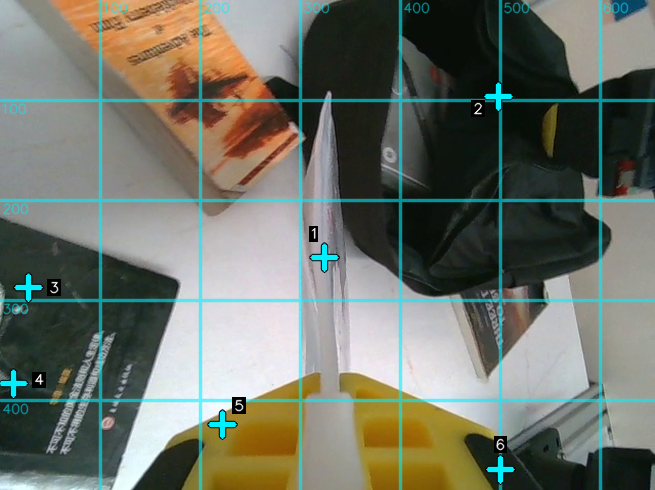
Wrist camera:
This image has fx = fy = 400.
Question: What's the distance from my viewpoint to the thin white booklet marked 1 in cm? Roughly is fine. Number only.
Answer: 10

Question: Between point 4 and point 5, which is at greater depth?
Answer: point 4

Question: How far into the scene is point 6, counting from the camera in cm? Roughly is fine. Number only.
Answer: 5

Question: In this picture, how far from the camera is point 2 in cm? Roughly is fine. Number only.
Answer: 35

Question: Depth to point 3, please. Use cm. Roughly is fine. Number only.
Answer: 20

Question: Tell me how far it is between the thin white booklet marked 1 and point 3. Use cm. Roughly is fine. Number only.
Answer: 18

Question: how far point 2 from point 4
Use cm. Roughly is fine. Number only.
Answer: 39

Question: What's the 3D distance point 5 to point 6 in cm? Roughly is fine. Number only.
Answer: 4

